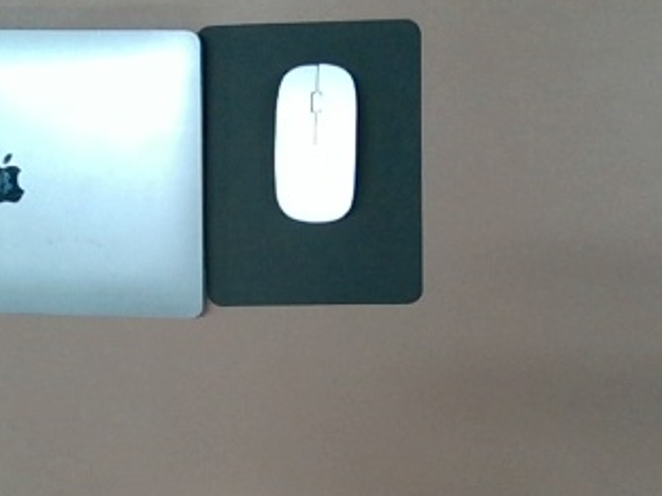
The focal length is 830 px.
[request] Can you tell me whether the laptop or the white mouse is smaller in real life?
[reply] white mouse
[request] To end up at the laptop, should the white mouse be nudged left or right?
[reply] left
